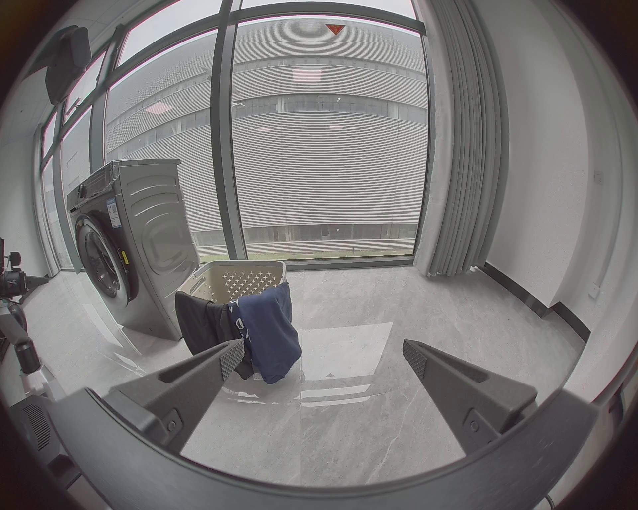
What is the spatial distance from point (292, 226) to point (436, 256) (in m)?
1.065

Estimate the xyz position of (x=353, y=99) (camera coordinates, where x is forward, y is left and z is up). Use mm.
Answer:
(893, -229, 1030)

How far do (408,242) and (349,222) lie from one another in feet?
1.842

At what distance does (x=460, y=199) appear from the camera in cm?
91.0

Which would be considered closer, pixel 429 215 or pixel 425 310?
pixel 425 310

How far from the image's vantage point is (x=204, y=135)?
0.881 meters

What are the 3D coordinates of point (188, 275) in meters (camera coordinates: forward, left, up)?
(0.776, 0.690, -0.107)

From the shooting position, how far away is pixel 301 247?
4.354 ft

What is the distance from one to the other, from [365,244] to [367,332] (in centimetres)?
75.6

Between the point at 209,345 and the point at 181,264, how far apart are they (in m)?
0.470

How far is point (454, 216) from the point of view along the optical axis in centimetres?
95.9

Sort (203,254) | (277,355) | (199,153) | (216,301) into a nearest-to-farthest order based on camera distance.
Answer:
(277,355) < (216,301) < (199,153) < (203,254)

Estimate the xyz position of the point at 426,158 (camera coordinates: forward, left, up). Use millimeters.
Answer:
(1080, -816, 737)

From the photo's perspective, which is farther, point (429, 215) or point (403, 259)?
point (403, 259)

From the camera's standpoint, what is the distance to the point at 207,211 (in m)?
1.121

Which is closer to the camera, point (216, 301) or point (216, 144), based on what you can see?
point (216, 301)

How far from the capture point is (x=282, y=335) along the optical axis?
49.6cm

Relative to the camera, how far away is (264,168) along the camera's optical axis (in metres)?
1.061

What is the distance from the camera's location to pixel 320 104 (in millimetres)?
899

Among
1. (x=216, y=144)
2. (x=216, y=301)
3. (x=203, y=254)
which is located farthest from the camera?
(x=203, y=254)

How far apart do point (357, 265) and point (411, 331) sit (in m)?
0.670

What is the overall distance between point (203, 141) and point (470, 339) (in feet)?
6.442

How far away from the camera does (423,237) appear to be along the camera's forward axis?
3.700ft
